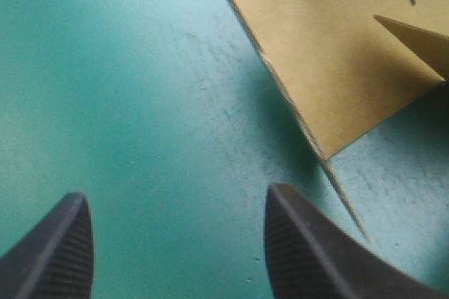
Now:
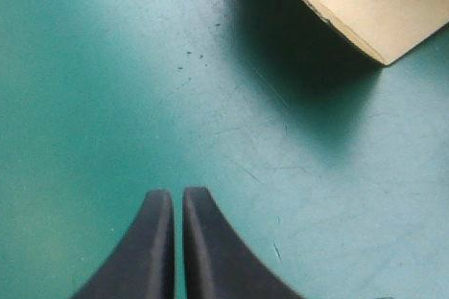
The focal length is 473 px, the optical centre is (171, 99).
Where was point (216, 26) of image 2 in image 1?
hidden
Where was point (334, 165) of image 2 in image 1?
out of view
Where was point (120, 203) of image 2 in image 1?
out of view
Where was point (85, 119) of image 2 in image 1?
out of view
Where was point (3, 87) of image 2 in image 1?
hidden
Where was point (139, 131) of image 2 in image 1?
out of view
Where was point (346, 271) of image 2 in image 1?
out of view
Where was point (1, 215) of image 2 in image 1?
out of view
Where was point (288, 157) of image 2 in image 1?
out of view
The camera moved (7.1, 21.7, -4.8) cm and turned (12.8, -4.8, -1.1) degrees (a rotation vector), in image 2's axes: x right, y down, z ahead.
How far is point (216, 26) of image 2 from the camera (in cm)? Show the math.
Same point in image 1: hidden, so can't triangulate
Depth by eye: about 35.0 cm
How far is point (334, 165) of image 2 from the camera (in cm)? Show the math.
Same point in image 1: out of view, so can't triangulate
Depth by eye: about 26.6 cm
